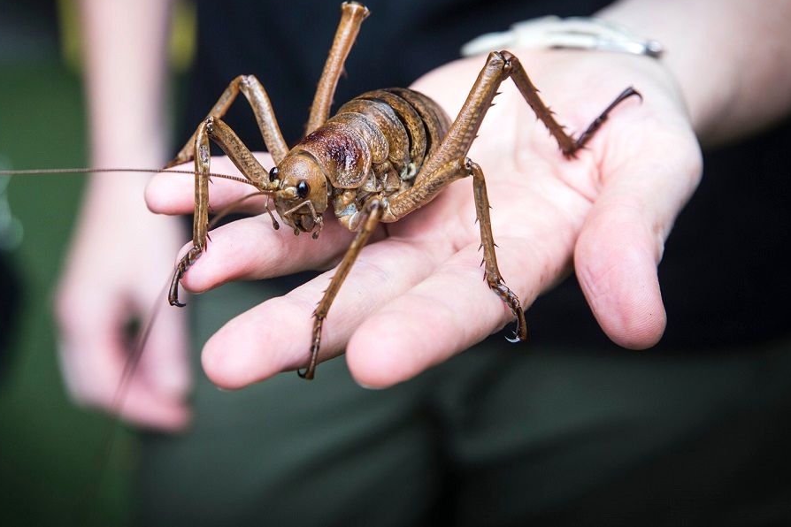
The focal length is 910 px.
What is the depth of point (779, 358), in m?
0.357
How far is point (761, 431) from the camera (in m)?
0.363
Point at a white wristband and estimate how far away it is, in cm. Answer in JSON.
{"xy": [564, 37], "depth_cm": 29.7}
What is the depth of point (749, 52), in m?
0.292
